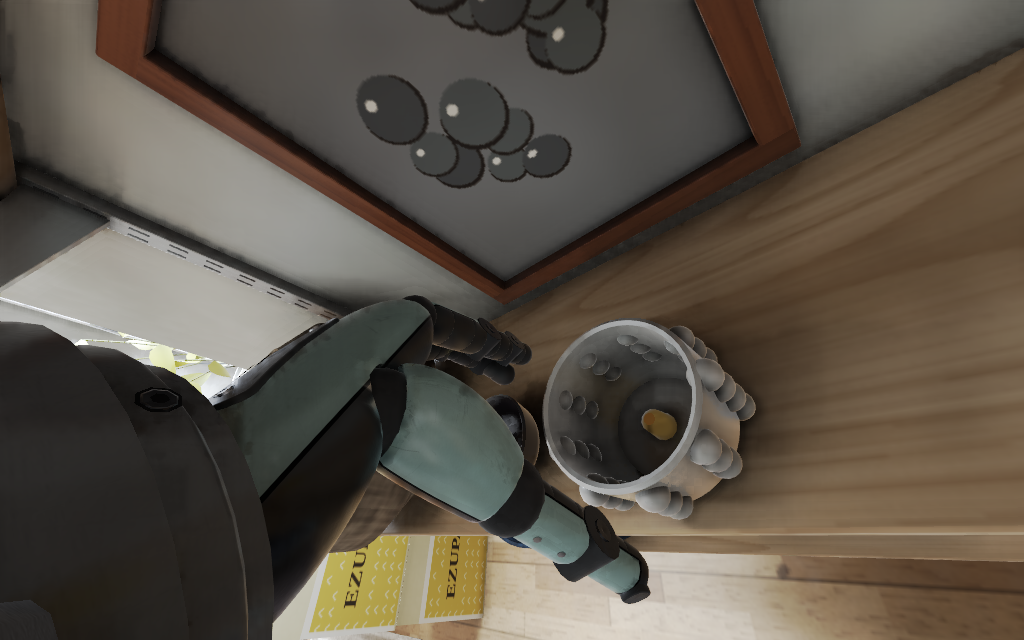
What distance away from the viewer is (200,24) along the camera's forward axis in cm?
22.4

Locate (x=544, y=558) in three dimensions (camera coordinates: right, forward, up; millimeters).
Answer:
(110, 1253, -809)

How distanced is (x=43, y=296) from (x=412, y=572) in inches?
45.27

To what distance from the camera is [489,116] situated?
264 mm

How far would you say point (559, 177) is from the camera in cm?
30.4

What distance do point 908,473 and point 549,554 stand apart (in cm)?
19.6

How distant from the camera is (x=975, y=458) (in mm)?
162

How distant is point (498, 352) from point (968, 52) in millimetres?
344

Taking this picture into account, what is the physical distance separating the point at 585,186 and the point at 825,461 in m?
0.243

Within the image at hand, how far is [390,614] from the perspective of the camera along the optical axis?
1109 millimetres

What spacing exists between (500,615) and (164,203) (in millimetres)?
1495

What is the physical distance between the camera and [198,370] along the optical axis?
219.3 centimetres

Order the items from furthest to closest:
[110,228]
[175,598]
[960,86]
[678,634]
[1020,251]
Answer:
1. [678,634]
2. [110,228]
3. [960,86]
4. [1020,251]
5. [175,598]

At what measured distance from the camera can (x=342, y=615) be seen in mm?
1023

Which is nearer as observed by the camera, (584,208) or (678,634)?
(584,208)

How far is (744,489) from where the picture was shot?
216 mm

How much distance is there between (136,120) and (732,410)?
0.465 meters

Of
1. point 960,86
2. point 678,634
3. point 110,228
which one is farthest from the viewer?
point 678,634

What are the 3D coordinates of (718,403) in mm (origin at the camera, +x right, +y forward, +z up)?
(109, 195, -44)

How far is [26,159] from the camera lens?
0.317 meters

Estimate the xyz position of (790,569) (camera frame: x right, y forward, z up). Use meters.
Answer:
(0.622, 0.825, -0.557)

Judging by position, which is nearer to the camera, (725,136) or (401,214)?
(725,136)

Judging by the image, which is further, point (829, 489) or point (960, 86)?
point (960, 86)
